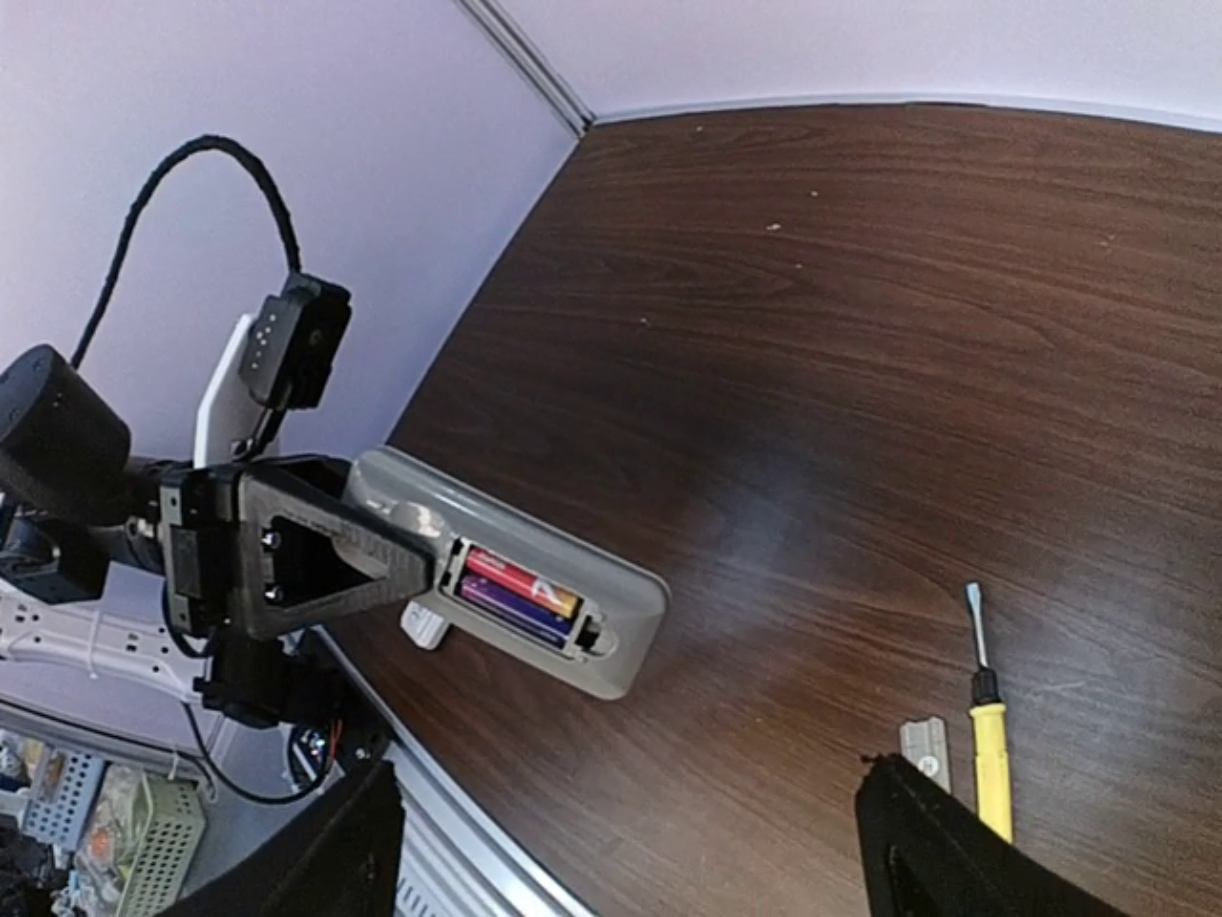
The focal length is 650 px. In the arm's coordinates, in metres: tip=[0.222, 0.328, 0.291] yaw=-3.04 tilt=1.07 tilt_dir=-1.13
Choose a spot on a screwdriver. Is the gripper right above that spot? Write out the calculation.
Screwdriver: at (982, 721)
Going straight down, the gripper lands at: (905, 790)
Gap right in the picture ≈ 0.047 m
Gap up in the picture ≈ 0.028 m
Picture right, in the arm's axes = (cos(yaw), sin(yaw)) = (cos(-3.04), sin(-3.04)) = (-0.995, -0.101)
Picture up, in the arm's axes = (-sin(yaw), cos(yaw)) = (0.101, -0.995)
Move = gap right × picture right + gap up × picture up = 0.047 × (-0.995, -0.101) + 0.028 × (0.101, -0.995) = (-0.044, -0.033) m
Goal = tip + move = (0.222, 0.328) + (-0.044, -0.033) = (0.178, 0.295) m
Length of the move = √((-0.044)² + (-0.033)²) = 0.055 m
Lined up (within 0.02 m)? 0.055 ≥ 0.02, so no
